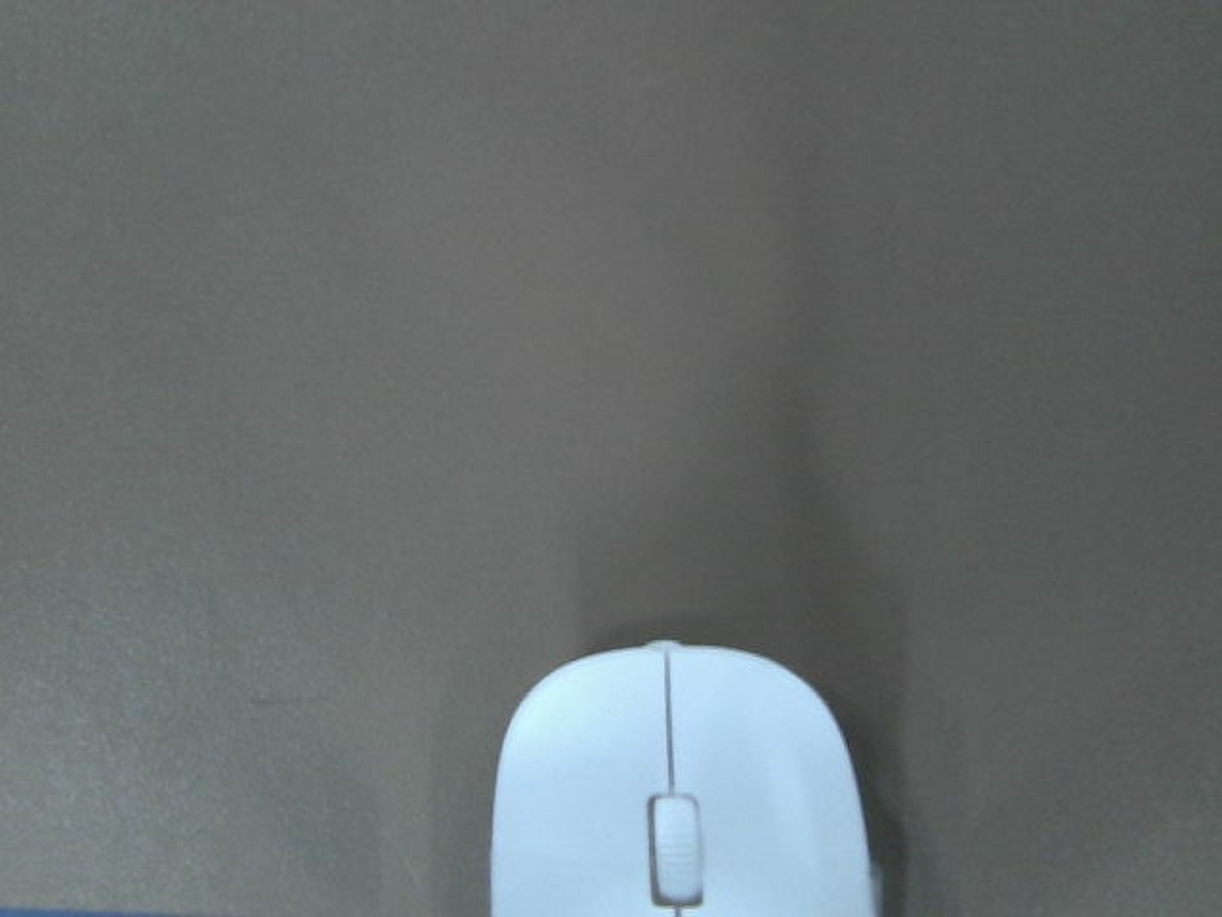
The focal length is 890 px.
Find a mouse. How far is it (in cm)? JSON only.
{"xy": [676, 778], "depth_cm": 12.1}
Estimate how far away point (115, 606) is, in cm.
15.4
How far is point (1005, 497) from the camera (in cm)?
14.3
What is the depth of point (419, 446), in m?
0.149
